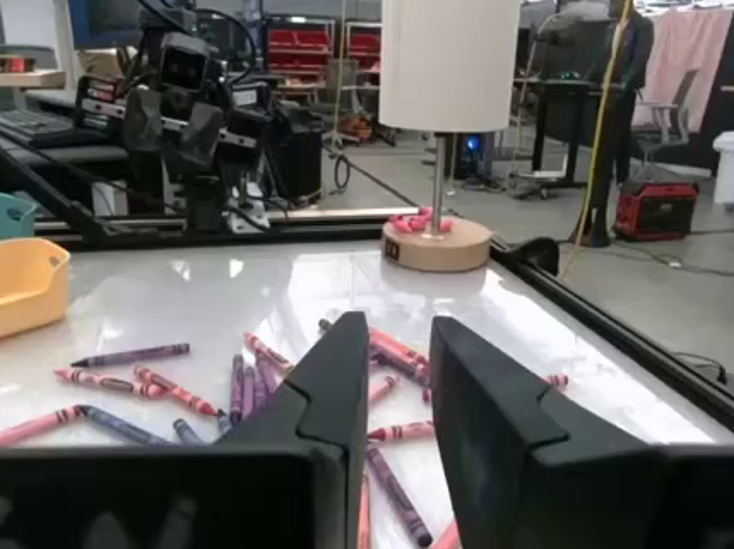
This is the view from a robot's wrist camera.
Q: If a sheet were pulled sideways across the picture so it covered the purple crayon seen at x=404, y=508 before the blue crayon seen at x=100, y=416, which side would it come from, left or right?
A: Right
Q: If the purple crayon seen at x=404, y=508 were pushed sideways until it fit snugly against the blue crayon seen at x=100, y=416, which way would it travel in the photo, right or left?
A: Left
